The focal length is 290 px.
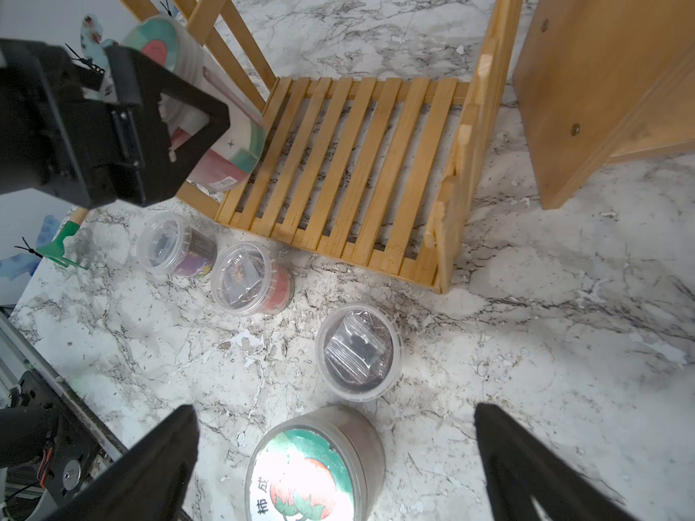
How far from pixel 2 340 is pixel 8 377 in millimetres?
77

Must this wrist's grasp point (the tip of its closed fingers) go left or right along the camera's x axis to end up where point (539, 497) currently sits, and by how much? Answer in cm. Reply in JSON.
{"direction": "right", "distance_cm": 5.1}

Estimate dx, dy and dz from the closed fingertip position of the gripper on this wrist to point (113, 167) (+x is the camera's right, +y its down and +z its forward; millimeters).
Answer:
(-107, -92, 36)

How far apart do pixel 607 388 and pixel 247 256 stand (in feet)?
1.03

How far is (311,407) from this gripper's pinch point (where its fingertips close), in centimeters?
21.4

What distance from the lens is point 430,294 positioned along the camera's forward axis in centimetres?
28.6

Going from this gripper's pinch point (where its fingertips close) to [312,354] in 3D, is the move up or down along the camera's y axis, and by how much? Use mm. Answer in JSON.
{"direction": "down", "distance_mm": 41}

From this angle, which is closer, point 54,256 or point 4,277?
point 54,256

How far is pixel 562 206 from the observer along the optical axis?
27.4 centimetres

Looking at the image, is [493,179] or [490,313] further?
[493,179]

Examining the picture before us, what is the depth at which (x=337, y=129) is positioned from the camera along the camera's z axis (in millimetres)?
366

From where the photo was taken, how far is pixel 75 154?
0.12 meters

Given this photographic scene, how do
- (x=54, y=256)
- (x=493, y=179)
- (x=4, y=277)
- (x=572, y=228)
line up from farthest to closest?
(x=4, y=277) > (x=54, y=256) > (x=493, y=179) > (x=572, y=228)

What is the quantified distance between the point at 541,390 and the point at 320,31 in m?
0.49

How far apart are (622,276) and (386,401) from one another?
8.43 inches

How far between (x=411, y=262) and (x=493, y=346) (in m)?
0.10

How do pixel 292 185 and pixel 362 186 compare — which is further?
pixel 292 185

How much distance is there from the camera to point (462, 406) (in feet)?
0.83

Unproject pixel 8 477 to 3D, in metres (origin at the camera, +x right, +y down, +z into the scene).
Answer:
(-0.417, 0.249, 0.333)

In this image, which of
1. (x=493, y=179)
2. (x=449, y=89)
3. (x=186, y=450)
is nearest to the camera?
(x=186, y=450)

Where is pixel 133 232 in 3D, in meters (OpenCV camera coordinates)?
(-0.338, -0.040, 0.436)

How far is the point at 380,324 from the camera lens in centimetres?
23.2

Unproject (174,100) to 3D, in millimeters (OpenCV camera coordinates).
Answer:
(-100, -87, 162)

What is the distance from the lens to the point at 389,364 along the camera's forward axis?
223 mm

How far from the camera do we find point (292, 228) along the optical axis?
326 mm

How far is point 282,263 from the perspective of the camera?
343 millimetres

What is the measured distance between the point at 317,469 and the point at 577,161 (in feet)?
0.88
